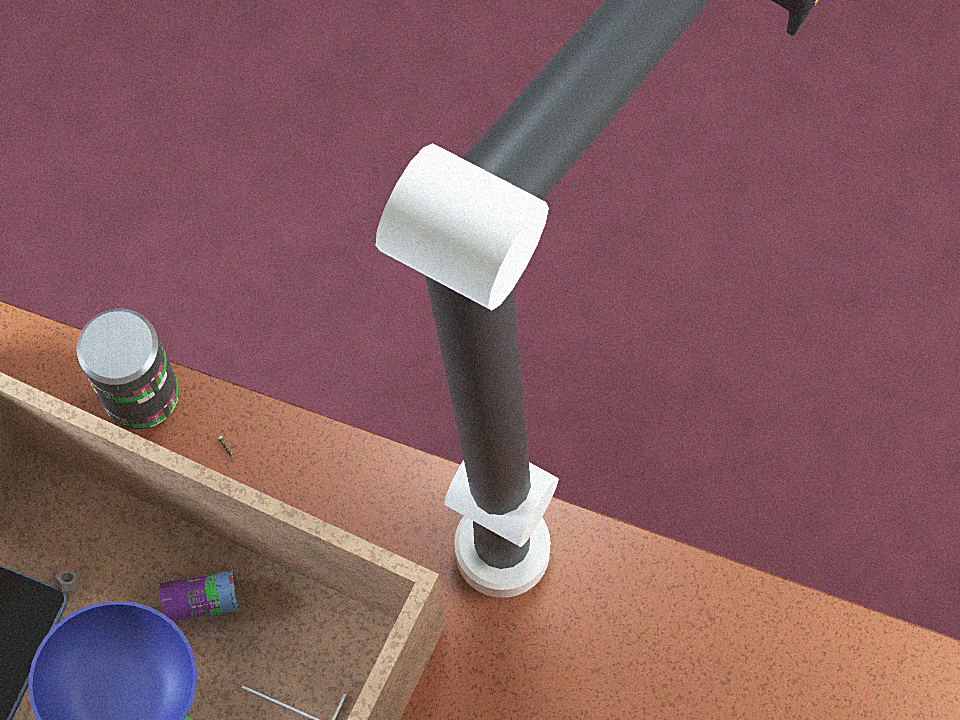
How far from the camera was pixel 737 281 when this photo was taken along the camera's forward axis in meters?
2.60

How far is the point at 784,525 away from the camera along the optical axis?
249.3 cm

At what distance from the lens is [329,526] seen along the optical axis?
1.59 metres

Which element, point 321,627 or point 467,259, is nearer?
point 467,259

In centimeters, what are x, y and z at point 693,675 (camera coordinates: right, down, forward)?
(17.5, 25.8, 171.9)

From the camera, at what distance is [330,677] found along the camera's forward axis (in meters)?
1.72

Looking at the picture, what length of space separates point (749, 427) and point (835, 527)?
0.518ft

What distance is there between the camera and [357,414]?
254.9cm

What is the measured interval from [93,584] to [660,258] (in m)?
1.07

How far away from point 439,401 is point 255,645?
0.85 metres

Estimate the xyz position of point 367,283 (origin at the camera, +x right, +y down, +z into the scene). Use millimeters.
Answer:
(-140, -95, 2608)

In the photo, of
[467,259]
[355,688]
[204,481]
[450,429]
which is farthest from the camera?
[450,429]

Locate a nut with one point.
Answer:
(67, 576)

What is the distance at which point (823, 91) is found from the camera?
8.826ft

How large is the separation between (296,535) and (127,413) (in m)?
0.23

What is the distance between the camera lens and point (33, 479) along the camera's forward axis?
1.78m

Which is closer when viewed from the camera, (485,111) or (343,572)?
(343,572)

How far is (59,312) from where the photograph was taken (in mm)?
2600
